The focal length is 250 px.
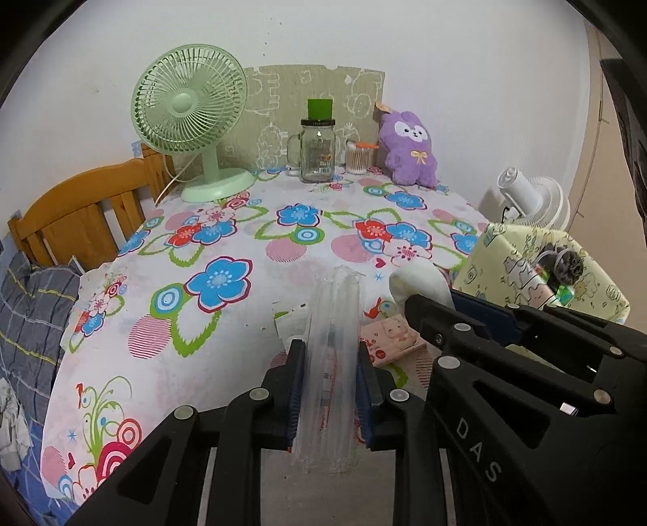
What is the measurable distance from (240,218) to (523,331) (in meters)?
0.407

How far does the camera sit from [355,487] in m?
0.128

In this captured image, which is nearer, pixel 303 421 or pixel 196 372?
pixel 303 421

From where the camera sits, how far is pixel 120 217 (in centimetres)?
55.2

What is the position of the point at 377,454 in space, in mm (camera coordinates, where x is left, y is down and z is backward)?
(-37, 124, -147)

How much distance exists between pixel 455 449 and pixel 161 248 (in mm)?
415

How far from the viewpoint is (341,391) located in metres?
0.101

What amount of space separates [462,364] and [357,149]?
1.878ft

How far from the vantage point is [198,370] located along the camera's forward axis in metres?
0.191

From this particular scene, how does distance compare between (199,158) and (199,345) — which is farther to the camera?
(199,158)

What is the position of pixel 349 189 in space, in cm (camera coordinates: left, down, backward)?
(-4.8, -19.3, -49.1)

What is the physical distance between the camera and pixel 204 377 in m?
0.187

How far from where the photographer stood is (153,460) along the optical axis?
0.045 m

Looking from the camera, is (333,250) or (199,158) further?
(199,158)

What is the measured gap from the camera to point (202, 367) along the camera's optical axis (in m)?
0.193

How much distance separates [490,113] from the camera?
1.765ft

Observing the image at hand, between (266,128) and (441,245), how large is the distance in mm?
505

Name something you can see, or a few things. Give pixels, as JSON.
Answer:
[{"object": "bench", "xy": [74, 202]}]
